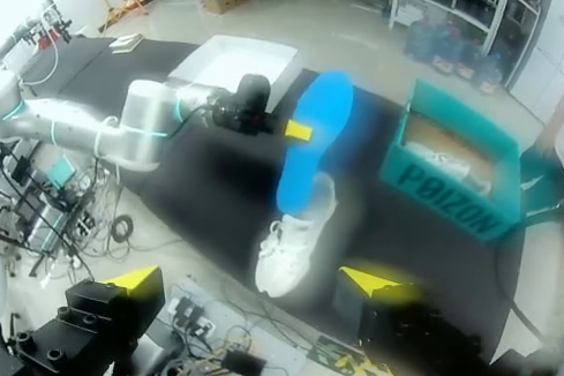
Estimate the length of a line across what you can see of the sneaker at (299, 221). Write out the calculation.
Physical span ≈ 27.8 cm
Edges: (267, 294), (321, 173)
Span in the image = sqrt((321 - 267)^2 + (294 - 173)^2) = 133 px
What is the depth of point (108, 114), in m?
0.904
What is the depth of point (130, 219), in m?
1.536
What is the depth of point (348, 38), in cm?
207.4
